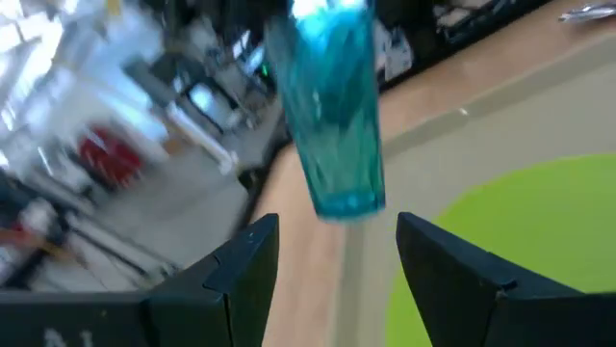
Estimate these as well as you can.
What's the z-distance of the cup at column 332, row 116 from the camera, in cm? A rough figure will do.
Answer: about 23 cm
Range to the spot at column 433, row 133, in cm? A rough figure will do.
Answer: about 38 cm
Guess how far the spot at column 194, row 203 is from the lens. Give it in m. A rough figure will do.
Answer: about 3.68 m
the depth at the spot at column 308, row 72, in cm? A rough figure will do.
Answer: about 22 cm
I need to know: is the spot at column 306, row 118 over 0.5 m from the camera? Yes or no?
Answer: no
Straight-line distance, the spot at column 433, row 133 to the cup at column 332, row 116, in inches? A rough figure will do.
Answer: about 8 in
